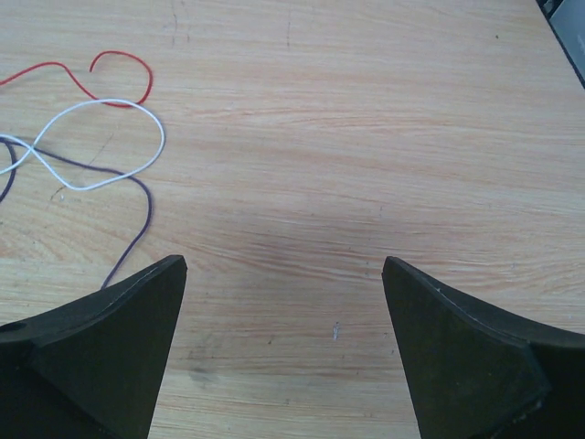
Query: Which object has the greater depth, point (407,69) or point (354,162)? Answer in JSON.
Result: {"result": "point (407,69)"}
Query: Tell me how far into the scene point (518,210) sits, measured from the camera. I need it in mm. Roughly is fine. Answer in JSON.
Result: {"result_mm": 247}
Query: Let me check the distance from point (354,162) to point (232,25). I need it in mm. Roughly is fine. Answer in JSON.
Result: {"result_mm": 183}
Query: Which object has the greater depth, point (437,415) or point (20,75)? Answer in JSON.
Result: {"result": "point (20,75)"}
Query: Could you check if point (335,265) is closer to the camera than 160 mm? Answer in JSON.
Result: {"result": false}
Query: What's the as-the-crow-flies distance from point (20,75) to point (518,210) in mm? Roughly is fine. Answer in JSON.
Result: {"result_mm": 385}
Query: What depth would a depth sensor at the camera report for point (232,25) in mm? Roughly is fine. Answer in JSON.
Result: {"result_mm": 326}
